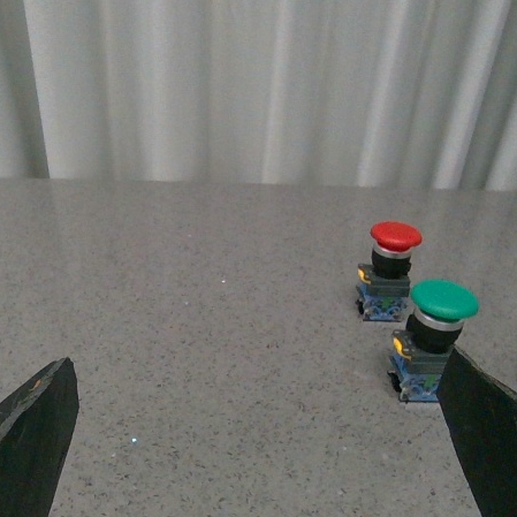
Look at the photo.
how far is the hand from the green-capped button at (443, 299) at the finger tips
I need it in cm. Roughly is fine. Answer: 21 cm
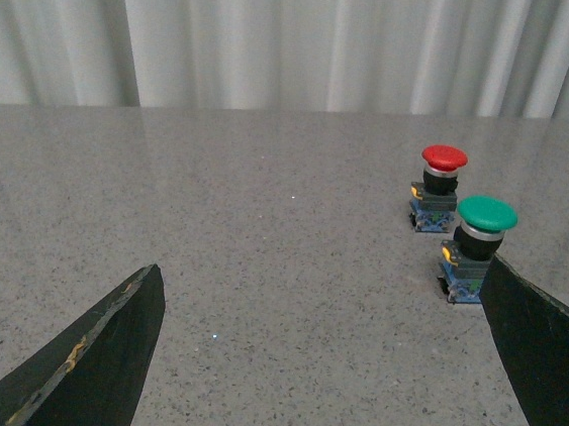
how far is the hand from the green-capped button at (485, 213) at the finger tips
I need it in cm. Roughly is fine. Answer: 21 cm
